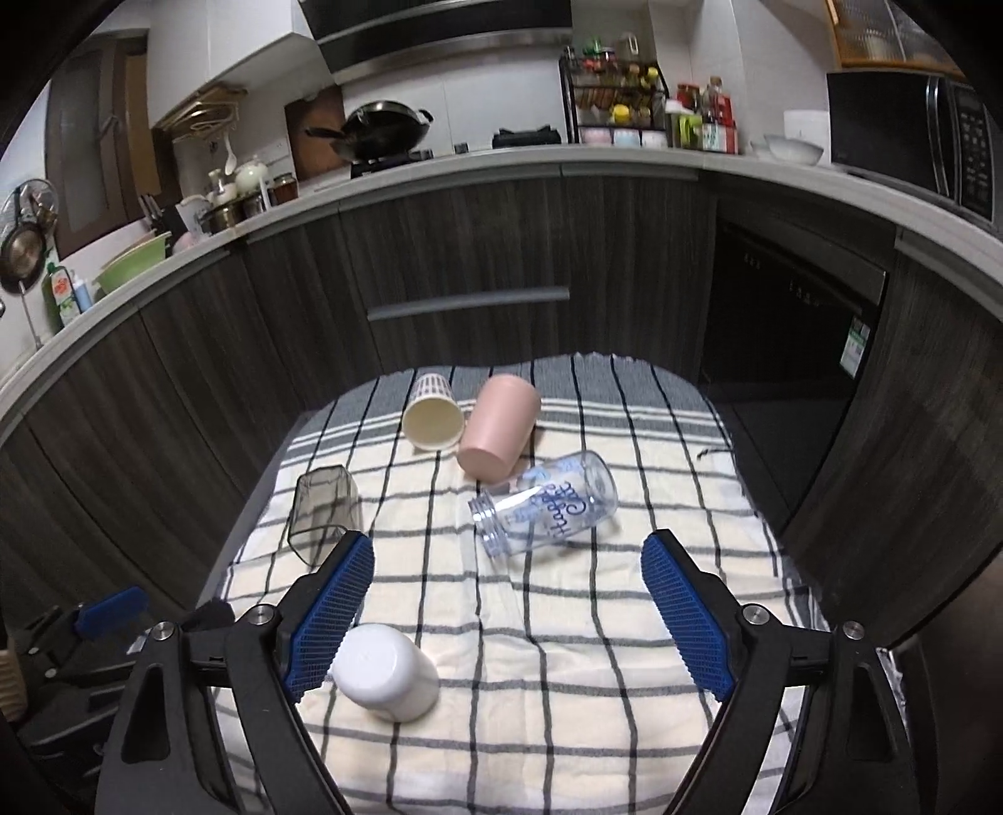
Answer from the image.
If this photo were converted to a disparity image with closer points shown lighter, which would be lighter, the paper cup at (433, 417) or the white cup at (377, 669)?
the white cup
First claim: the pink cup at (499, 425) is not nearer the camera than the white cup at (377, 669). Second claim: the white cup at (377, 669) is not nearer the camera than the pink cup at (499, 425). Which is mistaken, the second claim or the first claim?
the second claim
